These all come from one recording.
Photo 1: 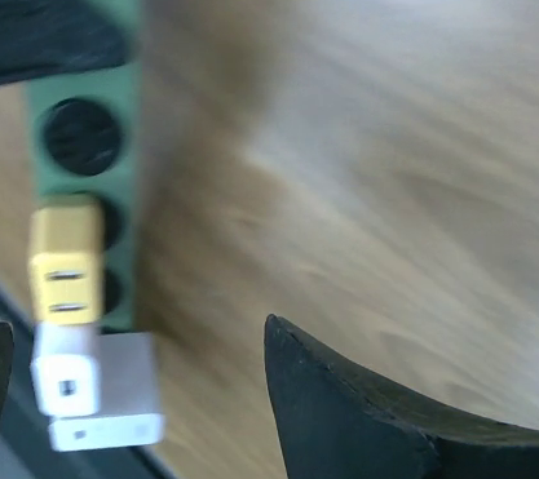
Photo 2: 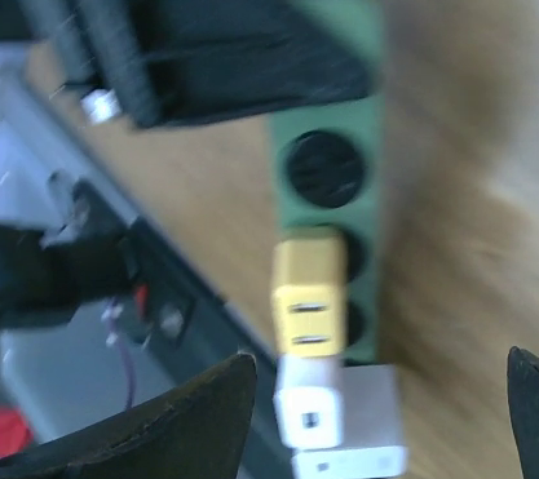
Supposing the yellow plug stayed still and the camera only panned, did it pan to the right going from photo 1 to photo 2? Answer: no
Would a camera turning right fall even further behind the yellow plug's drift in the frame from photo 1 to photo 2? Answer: no
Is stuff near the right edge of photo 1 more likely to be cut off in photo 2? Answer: yes
